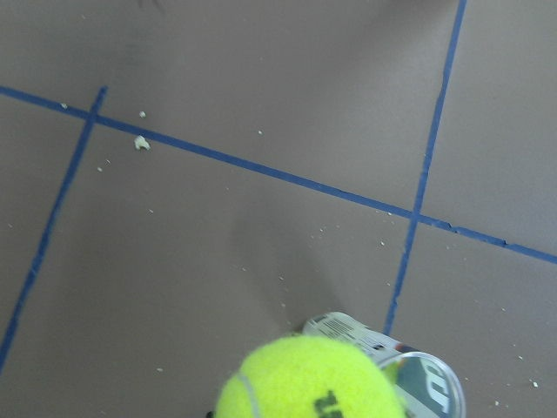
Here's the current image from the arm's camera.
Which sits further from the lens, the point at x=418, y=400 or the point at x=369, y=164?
point at x=369, y=164

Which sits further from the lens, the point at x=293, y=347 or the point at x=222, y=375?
point at x=222, y=375

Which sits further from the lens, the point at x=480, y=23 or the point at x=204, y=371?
point at x=480, y=23

